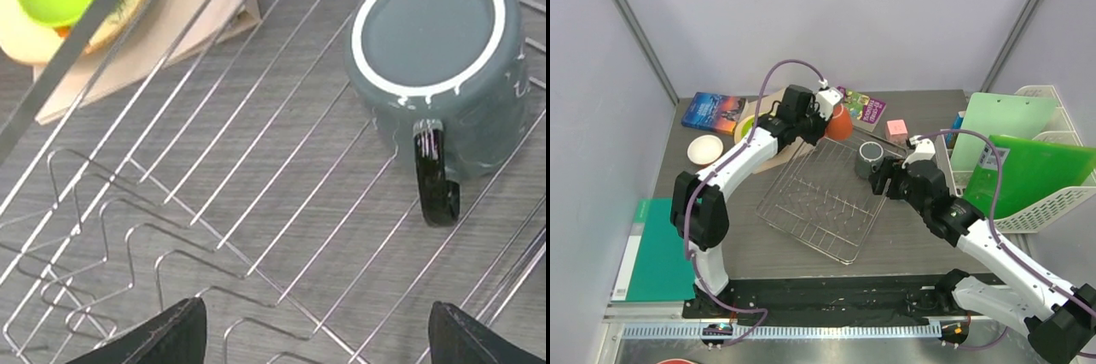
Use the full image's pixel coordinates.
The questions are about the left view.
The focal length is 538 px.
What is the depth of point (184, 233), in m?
0.41
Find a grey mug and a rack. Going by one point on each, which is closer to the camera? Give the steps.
Grey mug: at (439, 45), depth ≈ 24.2 cm
Rack: at (226, 263), depth ≈ 38.8 cm
Comparison: 24.2 < 38.8
Closer to the camera: grey mug
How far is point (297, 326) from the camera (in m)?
0.36
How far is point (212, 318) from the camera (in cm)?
38.2
